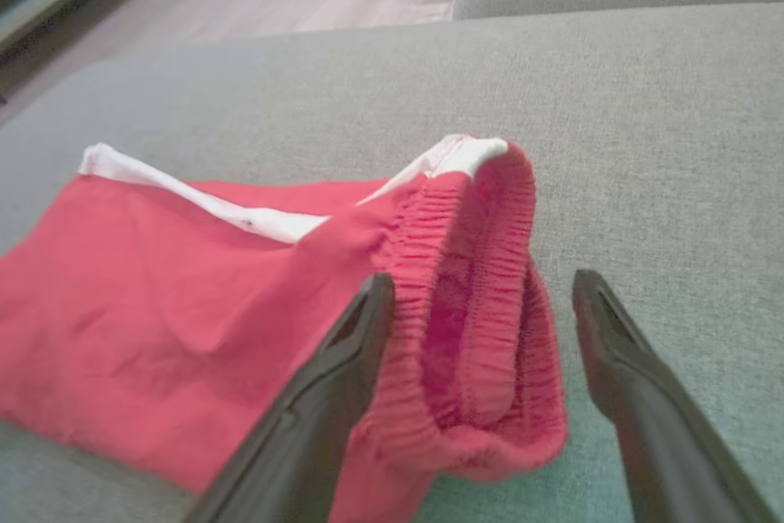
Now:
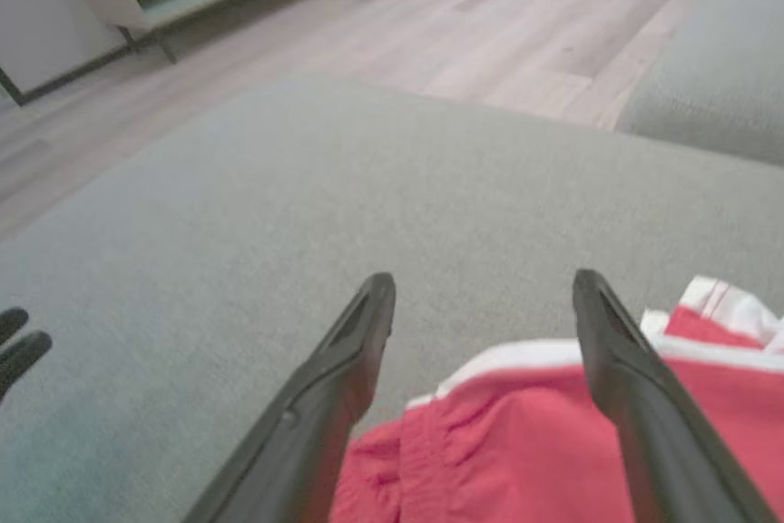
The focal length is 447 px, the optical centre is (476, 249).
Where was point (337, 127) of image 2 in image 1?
[127, 91]
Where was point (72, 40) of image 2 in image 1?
out of view
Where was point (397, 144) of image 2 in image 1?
[190, 88]
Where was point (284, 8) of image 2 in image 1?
[111, 12]
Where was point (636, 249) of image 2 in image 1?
[428, 111]
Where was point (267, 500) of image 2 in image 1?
on the gripper
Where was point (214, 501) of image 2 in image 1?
on the gripper
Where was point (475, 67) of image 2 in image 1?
[328, 21]
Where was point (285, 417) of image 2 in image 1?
on the gripper
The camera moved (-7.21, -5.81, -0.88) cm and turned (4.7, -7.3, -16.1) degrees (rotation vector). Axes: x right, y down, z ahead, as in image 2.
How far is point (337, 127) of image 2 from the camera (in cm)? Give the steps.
In image 1: (127, 91)
Lens distortion: too large to triangulate
Estimated depth ≈ 43.3 cm
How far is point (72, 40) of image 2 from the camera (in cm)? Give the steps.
In image 1: out of view, so can't triangulate
Estimated depth ≈ 162.3 cm
